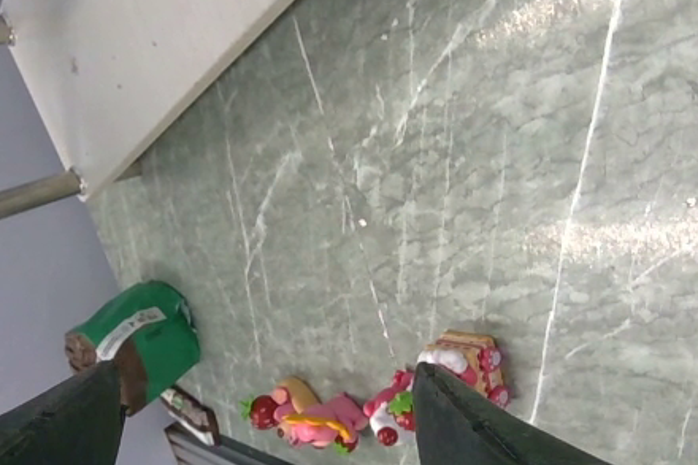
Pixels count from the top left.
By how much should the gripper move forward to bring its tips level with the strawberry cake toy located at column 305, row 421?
Close to 15.8 cm.

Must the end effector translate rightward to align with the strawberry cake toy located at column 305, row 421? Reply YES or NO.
YES

